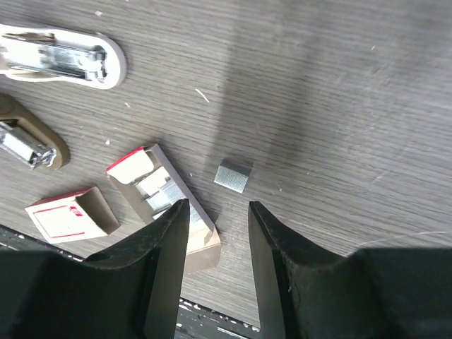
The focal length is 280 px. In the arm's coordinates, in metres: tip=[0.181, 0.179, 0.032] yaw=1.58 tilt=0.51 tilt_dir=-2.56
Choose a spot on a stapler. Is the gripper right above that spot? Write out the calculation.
Stapler: pixel (27, 139)
Where the gripper would land: (230, 185)
Offset right in the picture: about -0.138 m
Offset up in the picture: about 0.021 m
Picture right, in the arm's axes = (cos(yaw), sin(yaw)) = (cos(1.58), sin(1.58)) = (-0.009, 1.000)
Picture up, in the arm's axes = (-sin(yaw), cos(yaw)) = (-1.000, -0.009)
Move = offset right * picture right + offset up * picture up = -0.138 * (-0.009, 1.000) + 0.021 * (-1.000, -0.009) = (-0.020, -0.138) m
Goal = tip + move = (0.181, 0.179) + (-0.020, -0.138) = (0.161, 0.041) m
Distance to move = sqrt((-0.020)^2 + (-0.138)^2) = 0.139 m
Lined up (within 0.02 m)? 0.139 >= 0.02, so no
